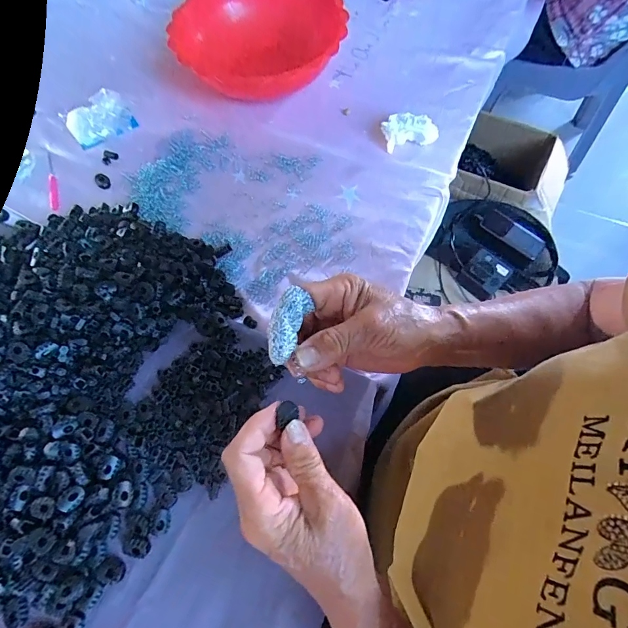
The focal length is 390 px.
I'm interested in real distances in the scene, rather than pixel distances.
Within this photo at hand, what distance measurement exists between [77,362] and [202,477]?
6.91 inches

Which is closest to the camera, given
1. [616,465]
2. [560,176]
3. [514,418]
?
[616,465]

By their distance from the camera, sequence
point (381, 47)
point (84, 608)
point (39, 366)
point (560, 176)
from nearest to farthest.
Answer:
point (84, 608), point (39, 366), point (381, 47), point (560, 176)

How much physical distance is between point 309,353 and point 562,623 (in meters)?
0.171

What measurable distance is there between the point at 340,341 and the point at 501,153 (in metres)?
1.021

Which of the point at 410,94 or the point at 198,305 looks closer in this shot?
the point at 198,305

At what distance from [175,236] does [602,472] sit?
1.441 feet

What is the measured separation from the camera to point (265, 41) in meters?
0.576

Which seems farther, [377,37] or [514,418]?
[377,37]

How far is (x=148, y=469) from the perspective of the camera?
1.183 ft

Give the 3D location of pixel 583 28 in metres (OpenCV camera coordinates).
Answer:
(0.531, -0.563, 0.762)

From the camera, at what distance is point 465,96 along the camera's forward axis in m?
0.568

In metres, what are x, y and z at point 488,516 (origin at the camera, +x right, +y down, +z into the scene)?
(0.102, 0.118, 0.225)

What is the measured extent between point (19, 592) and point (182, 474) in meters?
0.151

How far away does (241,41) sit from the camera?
573 millimetres

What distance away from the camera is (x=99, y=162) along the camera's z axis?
54.0cm

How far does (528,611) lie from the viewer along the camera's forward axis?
0.175 meters

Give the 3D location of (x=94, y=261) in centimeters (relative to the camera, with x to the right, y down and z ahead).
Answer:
(-23.9, -5.7, 42.0)

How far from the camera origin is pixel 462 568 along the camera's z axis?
8.66 inches

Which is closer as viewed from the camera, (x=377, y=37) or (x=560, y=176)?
(x=377, y=37)

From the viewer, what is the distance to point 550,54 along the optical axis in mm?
824

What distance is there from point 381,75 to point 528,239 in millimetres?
444

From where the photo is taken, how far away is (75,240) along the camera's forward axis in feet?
1.439
